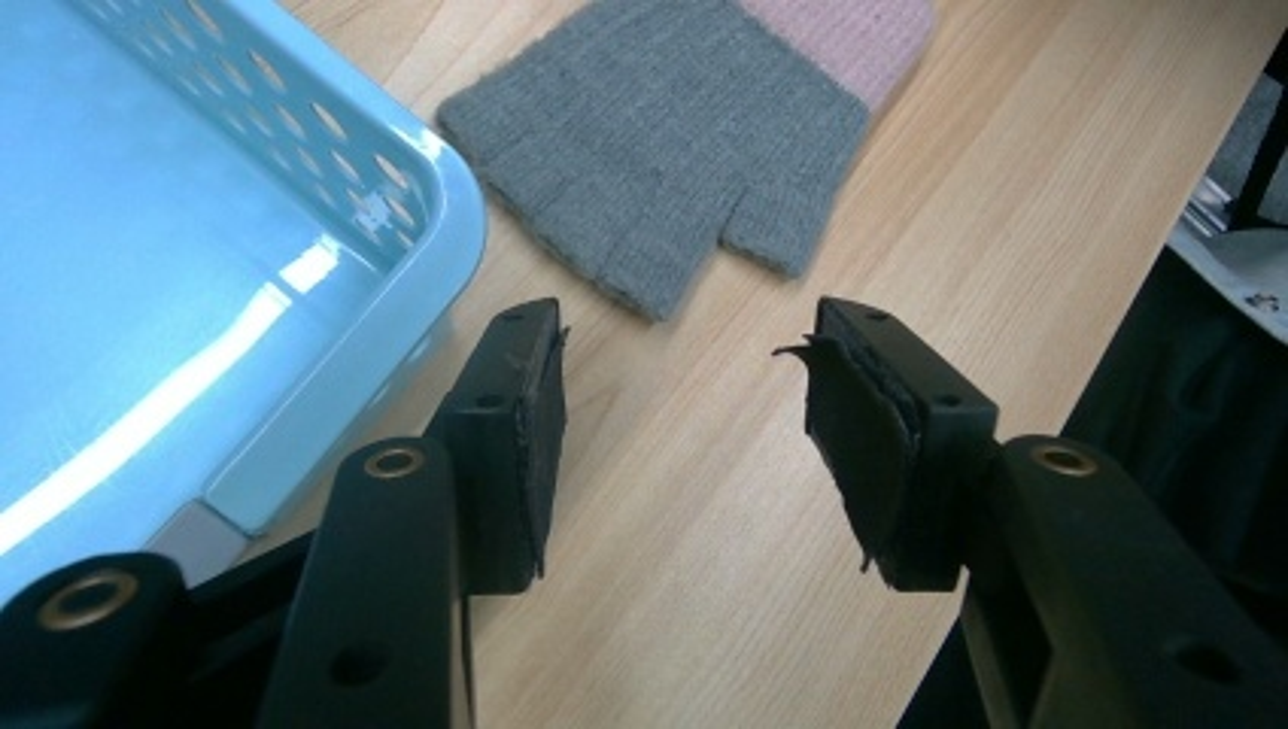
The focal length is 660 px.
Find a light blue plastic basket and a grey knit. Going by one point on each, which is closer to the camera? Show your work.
Light blue plastic basket: at (244, 208), depth ~ 18.2 cm
Grey knit: at (660, 135), depth ~ 21.2 cm
Comparison: 18.2 < 21.2
Closer to the camera: light blue plastic basket
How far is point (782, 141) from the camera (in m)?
0.218
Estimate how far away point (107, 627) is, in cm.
5.4
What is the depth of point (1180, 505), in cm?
23.0
